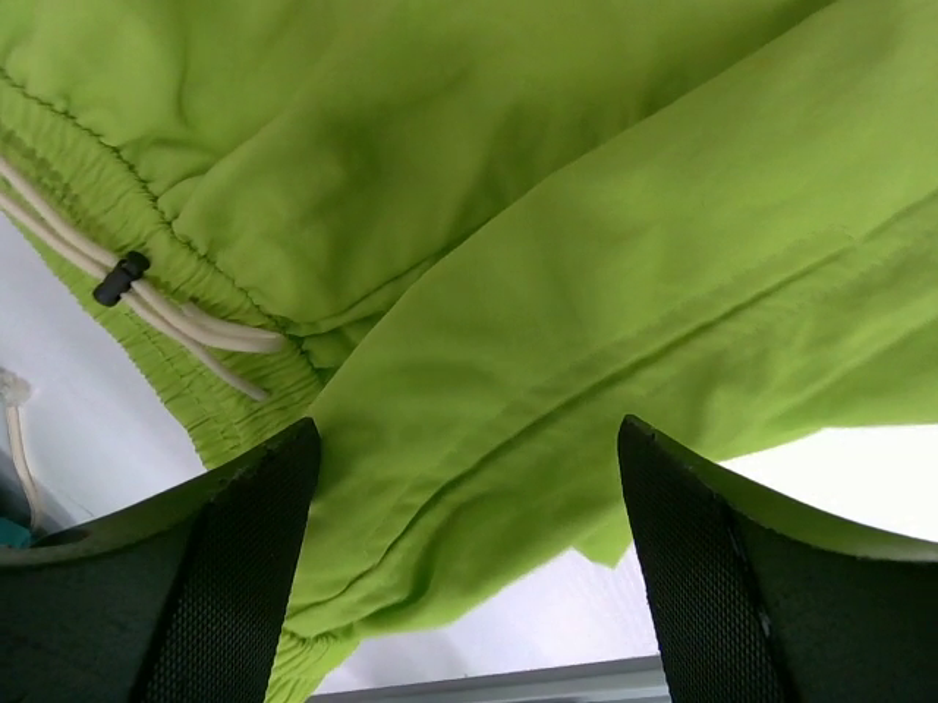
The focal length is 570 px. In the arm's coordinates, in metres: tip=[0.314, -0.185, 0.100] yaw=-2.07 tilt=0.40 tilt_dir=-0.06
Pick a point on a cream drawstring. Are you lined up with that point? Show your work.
Cream drawstring: at (197, 330)
Where the gripper would land: (477, 391)
Error right in the picture ~ -0.116 m
Error up in the picture ~ -0.009 m (measured in the arm's xy plane; from this camera angle, the point appears above the landing spot)
Picture right, in the arm's axes = (cos(yaw), sin(yaw)) = (cos(-2.07), sin(-2.07)) = (-0.479, -0.878)
Picture up, in the arm's axes = (-sin(yaw), cos(yaw)) = (0.878, -0.479)
Move = error right * picture right + error up * picture up = -0.116 * (-0.479, -0.878) + (-0.009) * (0.878, -0.479) = (0.048, 0.106) m
Goal = tip + move = (0.314, -0.185) + (0.048, 0.106) = (0.362, -0.079) m
Distance to move = sqrt(0.048**2 + 0.106**2) = 0.116 m
Lined up (within 0.02 m)? 0.116 >= 0.02, so no
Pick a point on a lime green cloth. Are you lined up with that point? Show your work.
Lime green cloth: at (522, 223)
Where the gripper would land: (477, 391)
Error right in the picture ~ 0.009 m
Error up in the picture ~ 0.042 m
Picture right, in the arm's axes = (cos(yaw), sin(yaw)) = (cos(-2.07), sin(-2.07)) = (-0.479, -0.878)
Picture up, in the arm's axes = (-sin(yaw), cos(yaw)) = (0.878, -0.479)
Move = error right * picture right + error up * picture up = 0.009 * (-0.479, -0.878) + 0.042 * (0.878, -0.479) = (0.033, -0.028) m
Goal = tip + move = (0.314, -0.185) + (0.033, -0.028) = (0.347, -0.213) m
Distance to move = sqrt(0.033**2 + (-0.028)**2) = 0.043 m
Lined up (within 0.02 m)? 0.043 >= 0.02, so no
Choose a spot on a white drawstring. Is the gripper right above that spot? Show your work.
White drawstring: at (15, 388)
Where the gripper would land: (477, 391)
Error right in the picture ~ -0.263 m
Error up in the picture ~ -0.074 m
Picture right, in the arm's axes = (cos(yaw), sin(yaw)) = (cos(-2.07), sin(-2.07)) = (-0.479, -0.878)
Picture up, in the arm's axes = (-sin(yaw), cos(yaw)) = (0.878, -0.479)
Move = error right * picture right + error up * picture up = -0.263 * (-0.479, -0.878) + (-0.074) * (0.878, -0.479) = (0.061, 0.266) m
Goal = tip + move = (0.314, -0.185) + (0.061, 0.266) = (0.375, 0.081) m
Distance to move = sqrt(0.061**2 + 0.266**2) = 0.273 m
Lined up (within 0.02 m)? 0.273 >= 0.02, so no
